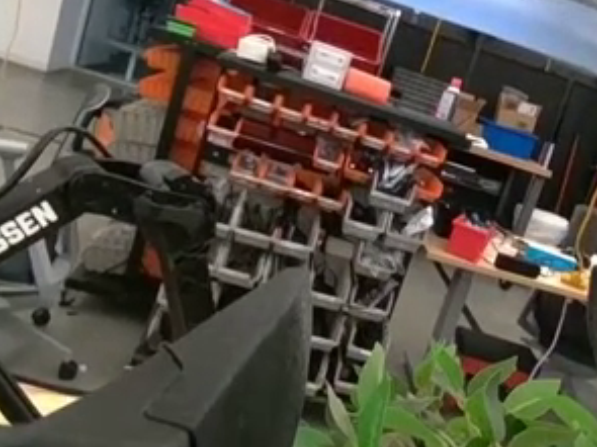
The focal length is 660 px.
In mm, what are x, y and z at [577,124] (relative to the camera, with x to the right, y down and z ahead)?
(2150, -761, 4771)

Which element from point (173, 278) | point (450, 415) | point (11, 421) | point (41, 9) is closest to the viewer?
point (450, 415)

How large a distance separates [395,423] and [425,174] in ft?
6.809

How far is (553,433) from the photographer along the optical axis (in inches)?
11.25

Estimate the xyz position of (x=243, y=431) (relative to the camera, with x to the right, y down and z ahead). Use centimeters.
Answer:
(-0.6, 2.3, 7.4)

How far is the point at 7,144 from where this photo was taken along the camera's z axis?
2.483 m

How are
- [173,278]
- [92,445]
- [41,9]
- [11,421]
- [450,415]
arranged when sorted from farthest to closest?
[41,9]
[11,421]
[173,278]
[450,415]
[92,445]

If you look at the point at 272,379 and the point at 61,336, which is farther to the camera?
the point at 61,336

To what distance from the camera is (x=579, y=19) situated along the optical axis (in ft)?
15.601

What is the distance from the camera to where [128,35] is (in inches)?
207.75

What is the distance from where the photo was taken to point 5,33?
17.319ft

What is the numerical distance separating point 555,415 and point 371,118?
2017mm

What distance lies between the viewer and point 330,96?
2217mm

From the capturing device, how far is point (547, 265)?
2485 mm

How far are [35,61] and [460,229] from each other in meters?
4.109

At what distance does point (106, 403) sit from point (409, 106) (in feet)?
7.925

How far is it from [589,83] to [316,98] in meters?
3.370

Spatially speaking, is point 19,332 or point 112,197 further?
point 19,332

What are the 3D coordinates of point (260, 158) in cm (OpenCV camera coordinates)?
(-12.6, -23.3, 235.5)

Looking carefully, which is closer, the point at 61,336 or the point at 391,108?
the point at 391,108

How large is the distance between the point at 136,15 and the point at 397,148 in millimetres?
3663

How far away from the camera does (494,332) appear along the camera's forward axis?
126.45 inches

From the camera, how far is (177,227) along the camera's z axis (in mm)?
599
